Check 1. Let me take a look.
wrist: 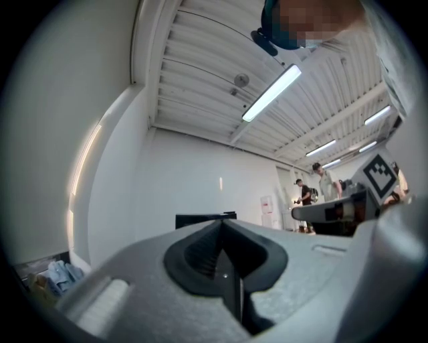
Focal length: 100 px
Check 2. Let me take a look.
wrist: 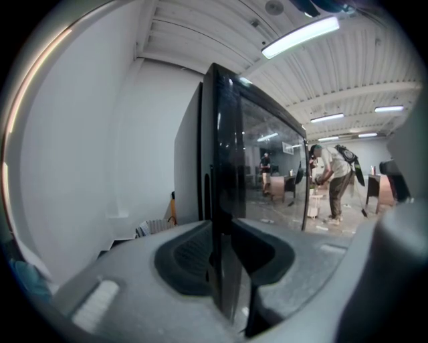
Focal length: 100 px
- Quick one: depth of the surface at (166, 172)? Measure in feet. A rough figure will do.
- 4 ft
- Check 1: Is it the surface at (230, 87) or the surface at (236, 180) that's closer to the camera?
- the surface at (230, 87)
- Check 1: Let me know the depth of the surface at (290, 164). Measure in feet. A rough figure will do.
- 13 ft
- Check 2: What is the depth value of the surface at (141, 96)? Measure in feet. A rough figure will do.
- 3 ft
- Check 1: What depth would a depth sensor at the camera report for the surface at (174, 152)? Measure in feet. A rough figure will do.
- 6 ft
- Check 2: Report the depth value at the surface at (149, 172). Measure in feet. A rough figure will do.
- 4 ft
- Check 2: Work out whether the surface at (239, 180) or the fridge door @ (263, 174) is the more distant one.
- the fridge door @ (263, 174)
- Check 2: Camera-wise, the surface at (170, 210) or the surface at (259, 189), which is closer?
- the surface at (259, 189)
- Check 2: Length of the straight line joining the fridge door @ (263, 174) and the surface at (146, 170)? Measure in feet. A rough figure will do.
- 4 ft
